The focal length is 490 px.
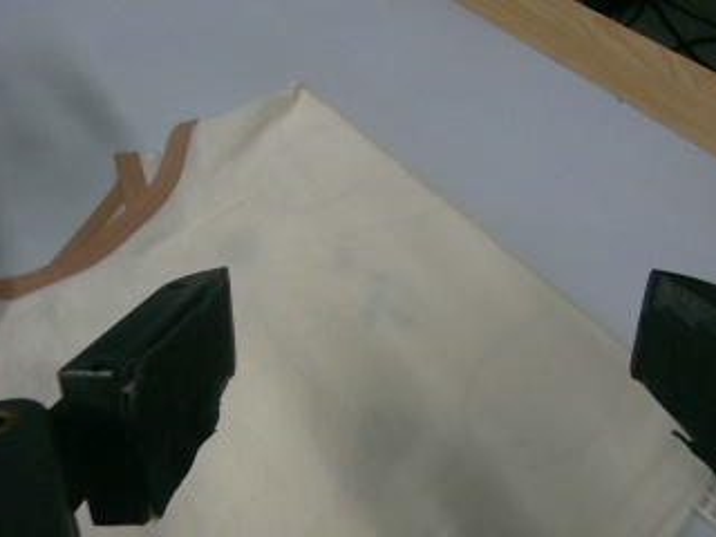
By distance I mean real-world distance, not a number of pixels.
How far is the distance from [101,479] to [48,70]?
353 mm

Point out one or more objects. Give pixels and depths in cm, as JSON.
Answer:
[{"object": "small label", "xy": [712, 506], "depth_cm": 16.1}]

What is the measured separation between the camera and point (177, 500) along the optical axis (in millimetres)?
178

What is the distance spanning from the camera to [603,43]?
0.342m

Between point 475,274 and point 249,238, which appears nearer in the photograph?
point 475,274

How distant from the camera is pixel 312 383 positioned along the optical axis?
0.647ft

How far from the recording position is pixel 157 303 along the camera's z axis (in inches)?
3.20

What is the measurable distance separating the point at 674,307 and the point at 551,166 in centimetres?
18.8

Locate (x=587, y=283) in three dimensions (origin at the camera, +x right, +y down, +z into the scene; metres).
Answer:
(0.103, 0.007, 0.212)

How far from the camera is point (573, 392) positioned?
18.6 cm

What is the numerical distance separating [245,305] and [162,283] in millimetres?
43

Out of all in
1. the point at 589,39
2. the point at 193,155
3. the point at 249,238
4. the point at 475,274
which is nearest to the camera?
the point at 475,274

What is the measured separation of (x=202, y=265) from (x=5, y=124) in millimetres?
178

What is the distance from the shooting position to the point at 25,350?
21.6cm

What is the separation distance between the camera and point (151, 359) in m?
0.068

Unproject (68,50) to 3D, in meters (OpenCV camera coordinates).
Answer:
(-0.198, -0.150, 0.342)

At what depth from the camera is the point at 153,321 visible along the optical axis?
7.5 cm

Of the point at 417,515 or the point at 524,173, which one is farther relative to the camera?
the point at 524,173
